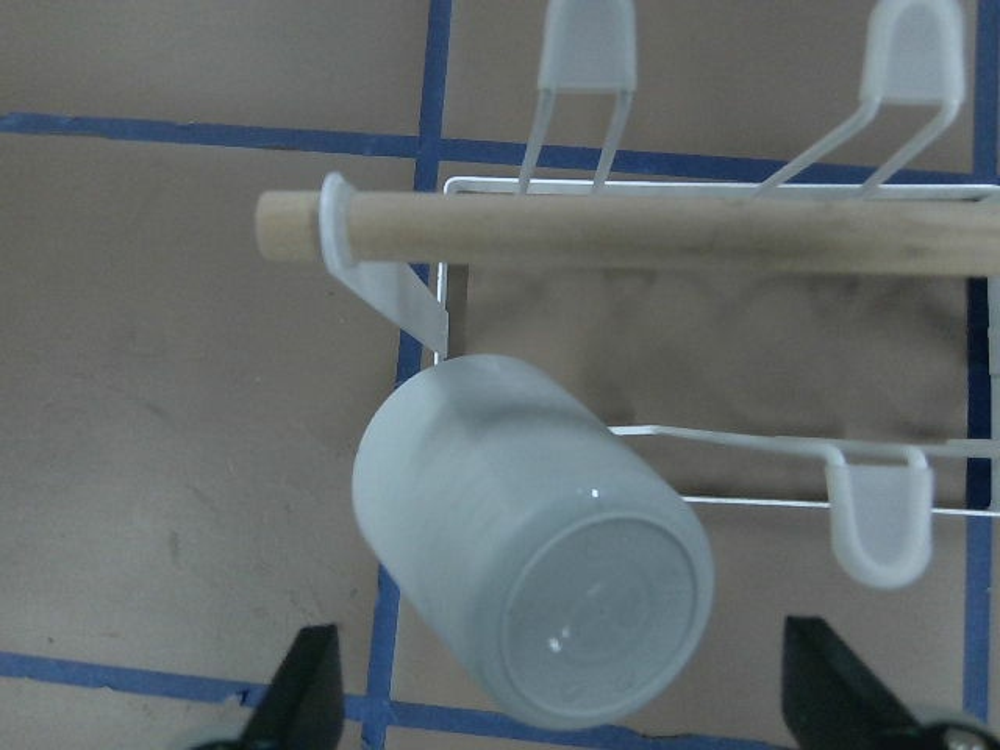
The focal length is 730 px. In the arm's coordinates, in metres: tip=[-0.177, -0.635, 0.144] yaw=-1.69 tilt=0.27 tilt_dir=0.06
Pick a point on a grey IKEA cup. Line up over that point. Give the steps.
Grey IKEA cup: at (532, 549)
Where the gripper would land: (556, 633)
Offset right in the picture ≈ -0.004 m
Offset up in the picture ≈ 0.020 m
Picture right, in the arm's axes = (cos(yaw), sin(yaw)) = (cos(-1.69), sin(-1.69)) = (-0.119, -0.993)
Picture up, in the arm's axes = (-sin(yaw), cos(yaw)) = (0.993, -0.119)
Move = offset right × picture right + offset up × picture up = -0.004 × (-0.119, -0.993) + 0.020 × (0.993, -0.119) = (0.020, 0.002) m
Goal = tip + move = (-0.177, -0.635) + (0.020, 0.002) = (-0.157, -0.633) m
Distance to move = √(0.020² + 0.002²) = 0.02010 m
Lined up before moving (within 0.02 m)? 0.02010 ≥ 0.02, so no
